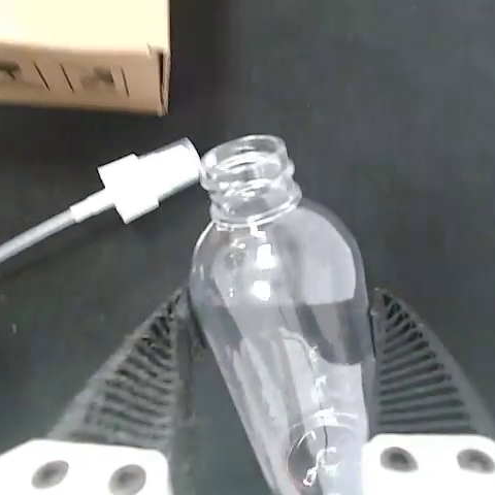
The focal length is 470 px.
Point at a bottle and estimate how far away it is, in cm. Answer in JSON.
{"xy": [279, 298], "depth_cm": 11.4}
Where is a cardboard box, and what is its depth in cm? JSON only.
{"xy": [96, 54], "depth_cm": 17.1}
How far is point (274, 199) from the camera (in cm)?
11.3
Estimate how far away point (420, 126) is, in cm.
25.4
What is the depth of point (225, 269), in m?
0.115
